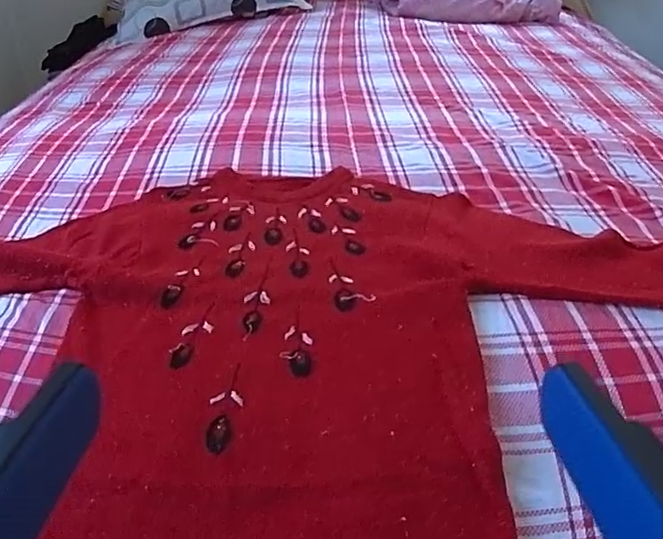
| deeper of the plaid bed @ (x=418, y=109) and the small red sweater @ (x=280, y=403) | the plaid bed |
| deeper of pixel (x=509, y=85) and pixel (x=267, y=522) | pixel (x=509, y=85) |
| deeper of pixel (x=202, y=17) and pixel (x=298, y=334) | pixel (x=202, y=17) |
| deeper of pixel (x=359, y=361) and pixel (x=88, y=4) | pixel (x=88, y=4) |
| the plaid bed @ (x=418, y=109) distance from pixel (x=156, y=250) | 0.517 m |
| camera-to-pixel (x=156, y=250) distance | 0.550 m |
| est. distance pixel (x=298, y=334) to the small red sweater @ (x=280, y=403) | 0.077 m |
